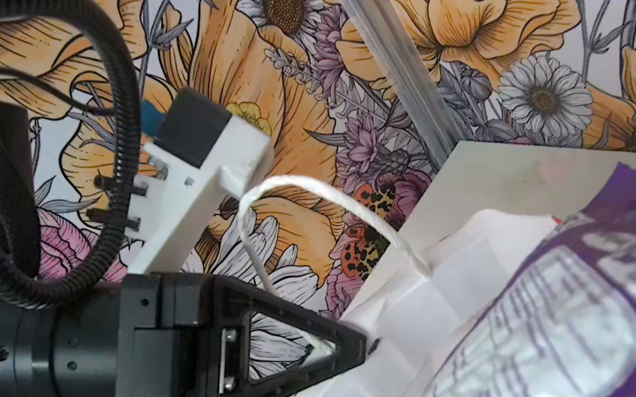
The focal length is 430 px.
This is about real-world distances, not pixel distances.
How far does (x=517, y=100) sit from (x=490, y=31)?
9.8 cm

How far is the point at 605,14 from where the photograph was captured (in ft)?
1.341

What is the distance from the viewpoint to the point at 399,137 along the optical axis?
69.4 centimetres

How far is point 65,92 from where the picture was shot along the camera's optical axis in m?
0.482

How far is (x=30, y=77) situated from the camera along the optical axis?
0.462 metres

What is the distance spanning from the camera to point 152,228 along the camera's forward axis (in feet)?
0.701

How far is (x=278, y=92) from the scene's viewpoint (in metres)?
0.587

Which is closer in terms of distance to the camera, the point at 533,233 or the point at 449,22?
the point at 533,233

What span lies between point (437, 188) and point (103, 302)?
21.22 inches

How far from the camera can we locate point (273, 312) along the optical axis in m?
0.209

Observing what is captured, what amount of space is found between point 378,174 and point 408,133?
8.2 cm

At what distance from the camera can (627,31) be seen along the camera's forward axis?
40.3cm

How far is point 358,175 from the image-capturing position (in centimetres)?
66.4

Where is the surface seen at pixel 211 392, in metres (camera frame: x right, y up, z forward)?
(-0.046, -0.080, 0.187)

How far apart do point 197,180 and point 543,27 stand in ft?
1.398

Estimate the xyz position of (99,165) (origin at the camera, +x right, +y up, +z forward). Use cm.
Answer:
(-21.7, 2.5, 50.0)

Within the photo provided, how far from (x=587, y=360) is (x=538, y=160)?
572mm

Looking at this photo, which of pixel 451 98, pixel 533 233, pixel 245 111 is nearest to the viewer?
pixel 533 233

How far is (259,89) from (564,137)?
15.63 inches

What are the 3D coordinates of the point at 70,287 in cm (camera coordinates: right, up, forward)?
(-10.0, -3.7, 19.5)

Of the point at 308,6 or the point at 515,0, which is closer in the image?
the point at 515,0

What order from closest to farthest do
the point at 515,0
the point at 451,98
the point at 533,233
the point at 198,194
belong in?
the point at 533,233
the point at 198,194
the point at 515,0
the point at 451,98

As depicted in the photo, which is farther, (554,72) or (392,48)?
(392,48)
